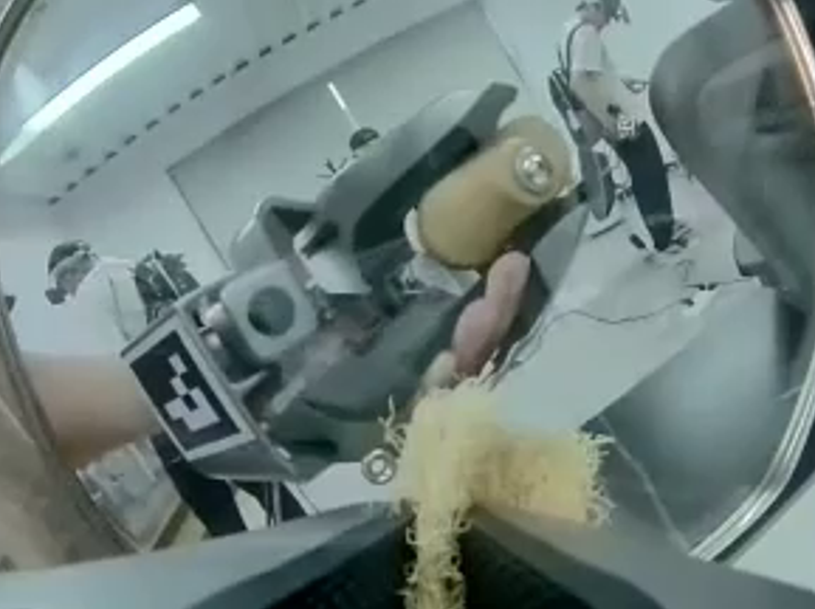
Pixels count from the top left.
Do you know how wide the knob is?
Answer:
about 0.1 ft
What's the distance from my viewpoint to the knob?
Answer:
about 0.5 ft
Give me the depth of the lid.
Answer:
about 12.8 ft
